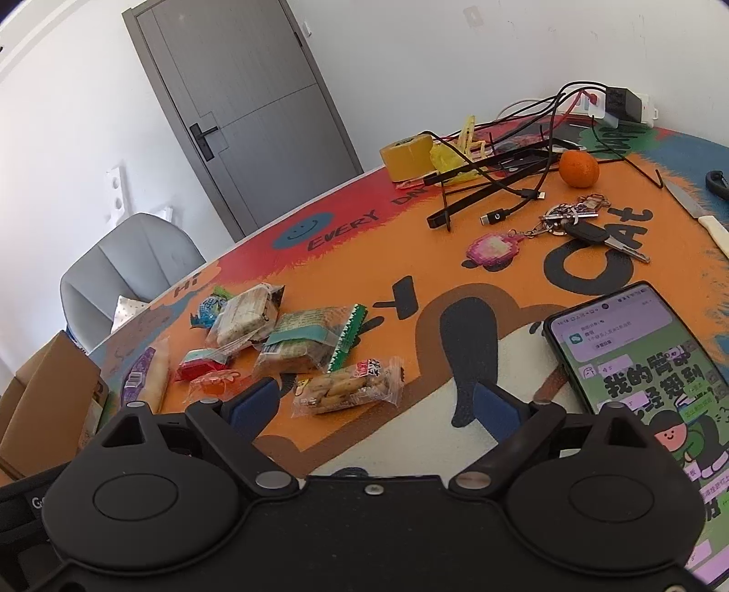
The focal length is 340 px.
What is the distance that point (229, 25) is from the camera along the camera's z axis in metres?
1.30

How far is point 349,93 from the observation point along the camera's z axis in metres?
1.47

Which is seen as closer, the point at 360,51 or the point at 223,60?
the point at 360,51

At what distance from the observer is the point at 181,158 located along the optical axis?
5.077 ft

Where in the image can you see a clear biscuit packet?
[350,386]

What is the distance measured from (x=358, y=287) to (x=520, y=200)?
0.591 feet

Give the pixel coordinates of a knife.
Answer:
(702, 217)

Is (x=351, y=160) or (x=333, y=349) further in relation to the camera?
(x=351, y=160)

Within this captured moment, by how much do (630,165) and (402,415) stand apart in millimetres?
369

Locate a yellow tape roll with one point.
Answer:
(408, 154)

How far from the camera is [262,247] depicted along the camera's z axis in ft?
1.55

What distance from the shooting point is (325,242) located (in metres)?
0.39

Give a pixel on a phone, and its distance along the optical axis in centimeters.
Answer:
[638,364], 12.0 centimeters

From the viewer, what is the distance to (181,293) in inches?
18.87

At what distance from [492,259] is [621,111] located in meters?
0.37

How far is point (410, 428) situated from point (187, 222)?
196.9 cm

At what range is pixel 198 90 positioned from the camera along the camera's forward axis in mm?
1420

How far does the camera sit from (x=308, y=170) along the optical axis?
1.89 metres

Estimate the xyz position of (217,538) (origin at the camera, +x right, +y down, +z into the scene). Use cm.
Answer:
(-2.4, 3.6, 3.8)

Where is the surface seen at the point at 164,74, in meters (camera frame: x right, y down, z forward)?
(-1.147, -1.230, 1.283)

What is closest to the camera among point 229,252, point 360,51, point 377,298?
point 377,298
